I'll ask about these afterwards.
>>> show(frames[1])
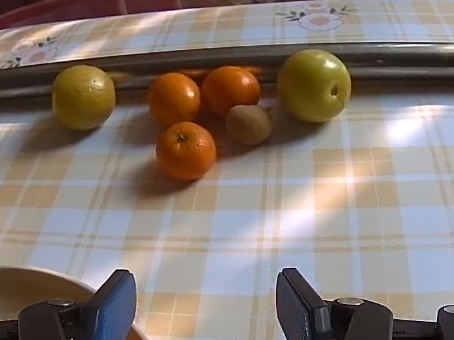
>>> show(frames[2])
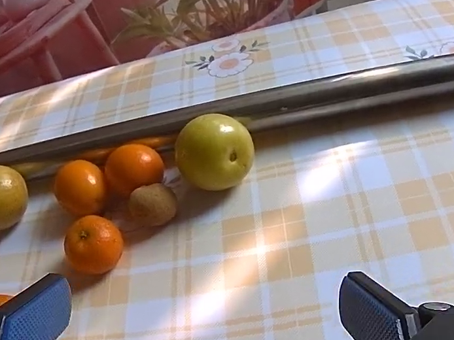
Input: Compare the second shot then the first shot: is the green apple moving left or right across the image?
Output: right
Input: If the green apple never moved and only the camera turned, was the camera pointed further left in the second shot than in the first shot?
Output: no
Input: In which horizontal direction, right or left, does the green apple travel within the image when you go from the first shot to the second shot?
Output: left
